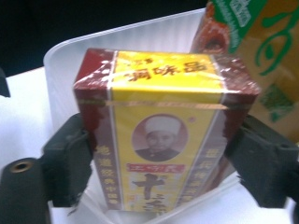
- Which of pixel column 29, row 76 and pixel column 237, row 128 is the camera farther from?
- Pixel column 29, row 76.
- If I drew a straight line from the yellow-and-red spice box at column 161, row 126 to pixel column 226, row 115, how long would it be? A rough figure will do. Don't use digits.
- Two centimetres.
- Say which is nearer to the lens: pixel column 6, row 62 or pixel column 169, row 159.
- Pixel column 169, row 159.
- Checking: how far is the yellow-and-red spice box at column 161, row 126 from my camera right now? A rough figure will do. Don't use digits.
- Eight centimetres.
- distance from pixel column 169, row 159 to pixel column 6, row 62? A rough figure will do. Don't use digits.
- One hundred thirteen centimetres.
